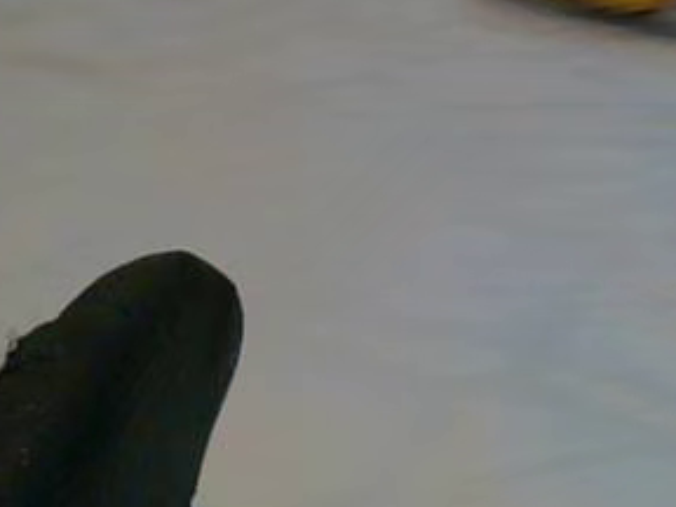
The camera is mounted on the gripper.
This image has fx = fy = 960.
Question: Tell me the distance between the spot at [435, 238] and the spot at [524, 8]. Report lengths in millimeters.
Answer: 242 mm

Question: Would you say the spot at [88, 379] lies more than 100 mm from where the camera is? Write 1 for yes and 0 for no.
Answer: 0

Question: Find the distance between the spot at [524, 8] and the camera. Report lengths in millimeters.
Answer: 618 mm

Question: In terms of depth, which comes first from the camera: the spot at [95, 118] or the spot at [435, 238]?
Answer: the spot at [435, 238]

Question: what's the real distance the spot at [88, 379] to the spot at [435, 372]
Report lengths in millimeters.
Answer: 312 mm

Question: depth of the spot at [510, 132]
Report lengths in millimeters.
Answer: 509 mm

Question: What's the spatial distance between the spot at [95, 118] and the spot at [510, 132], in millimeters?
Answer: 255 mm

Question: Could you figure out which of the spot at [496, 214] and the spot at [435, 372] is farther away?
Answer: the spot at [496, 214]

